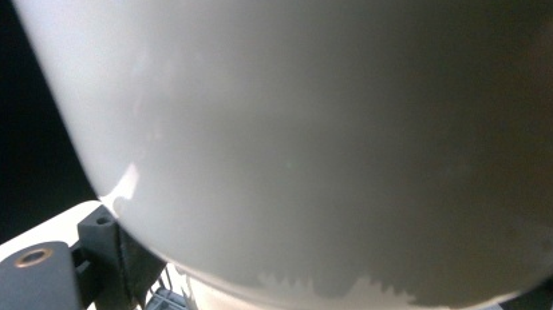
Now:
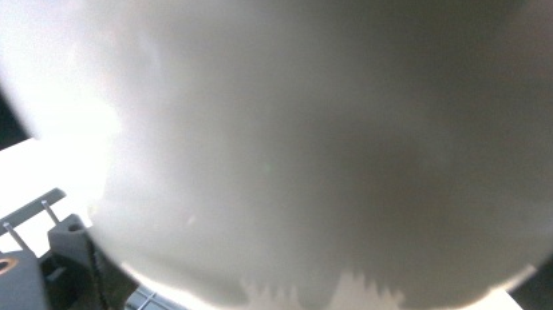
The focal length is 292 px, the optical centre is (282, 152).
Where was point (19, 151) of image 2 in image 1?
[52, 226]
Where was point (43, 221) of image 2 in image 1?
hidden
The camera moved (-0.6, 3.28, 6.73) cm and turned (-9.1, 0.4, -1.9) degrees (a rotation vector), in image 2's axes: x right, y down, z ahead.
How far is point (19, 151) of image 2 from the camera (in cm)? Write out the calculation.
Match in image 1: (52, 226)
Lens distortion: small
Corrected for the turn = (52, 226) rotated by (9.1, -0.4, 1.9) degrees = (53, 171)
Disparity in x = 53 − 19 = 34 px
Pixels from centre = 53 − 282 = -229 px
Depth = (focal length × move right − pixels from centre × move ahead) ÷ disparity = (292 × (-0.6) − (-229) × 6.73) ÷ 34 = (-175.2 − (-1541.17)) ÷ 34 = 1365.97 ÷ 34 = 40.2 cm
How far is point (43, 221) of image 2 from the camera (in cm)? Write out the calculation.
Match in image 1: hidden, so can't triangulate
Estimated depth ≈ 29.9 cm
